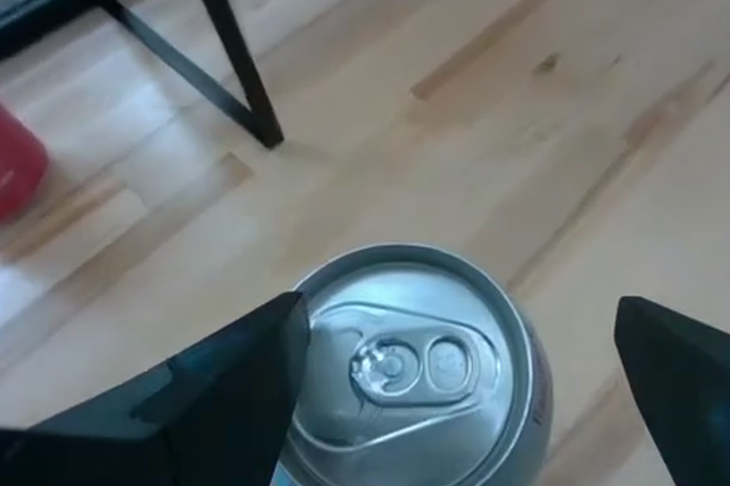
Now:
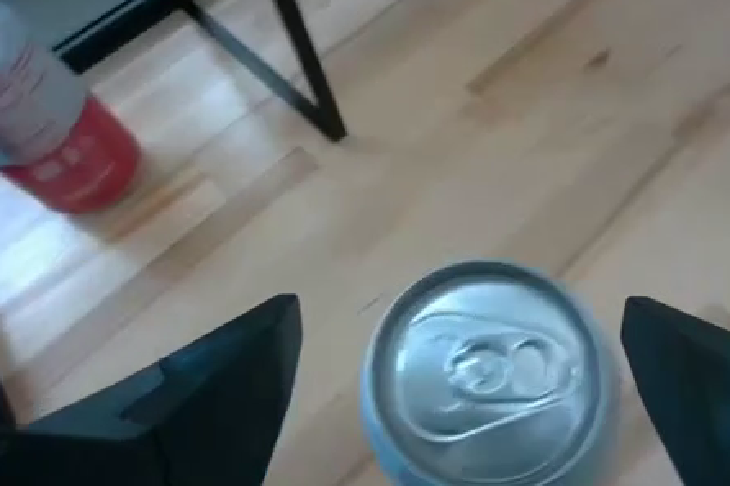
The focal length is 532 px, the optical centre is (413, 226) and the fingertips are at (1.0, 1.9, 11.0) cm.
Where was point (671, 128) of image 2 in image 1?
[622, 133]
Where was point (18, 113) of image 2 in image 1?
out of view
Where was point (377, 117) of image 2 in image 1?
[317, 122]
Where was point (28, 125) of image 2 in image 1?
out of view
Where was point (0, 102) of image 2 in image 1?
out of view
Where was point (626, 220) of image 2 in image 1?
[581, 225]
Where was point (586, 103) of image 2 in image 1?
[536, 109]
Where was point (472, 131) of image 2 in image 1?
[417, 137]
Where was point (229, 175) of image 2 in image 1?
[152, 185]
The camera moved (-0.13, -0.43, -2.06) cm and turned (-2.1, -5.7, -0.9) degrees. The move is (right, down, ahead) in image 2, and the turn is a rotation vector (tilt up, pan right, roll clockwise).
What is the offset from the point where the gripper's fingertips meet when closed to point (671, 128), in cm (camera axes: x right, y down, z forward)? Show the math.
Match in image 1: (622, 133)
Lens distortion: small
Without the rotation = (622, 133) rotated by (2.1, 5.7, 0.9) degrees = (689, 112)
Shift in x = 689 - 671 = 18 px
Pixels from centre = 689 - 413 = 276 px
Depth = (focal length × move right - pixels from centre × move ahead) / shift = (532 × (-0.13) - 276 × (-2.06)) / 18 = (-69.16 - (-568.56)) / 18 = 499.4 / 18 = 27.7 cm
Right of the camera = (x - centre x) × depth / focal length = (671 - 413) × 27.7 / 532 = 13.4 cm
Down from the camera = (y - centre y) × depth / focal length = (128 - 226) × 27.7 / 532 = -5.1 cm
From the fingertips = (right, down, depth) - fingertips = (13.4, -5.1, 27.7) - (1.0, 1.9, 11.0) = (12.4, -7.0, 16.7) cm
Between the fingers? no
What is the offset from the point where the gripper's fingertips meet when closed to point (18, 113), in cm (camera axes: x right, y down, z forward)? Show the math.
Match in image 1: out of view, so can't triangulate
Depth ≈ 25.0 cm
Right of the camera ≈ -18.8 cm
Down from the camera ≈ -5.4 cm
From the fingertips = (right, down, depth) - fingertips = (-18.8, -5.4, 25.0) - (1.0, 1.9, 11.0) = (-19.8, -7.3, 14.0) cm
Between the fingers? no
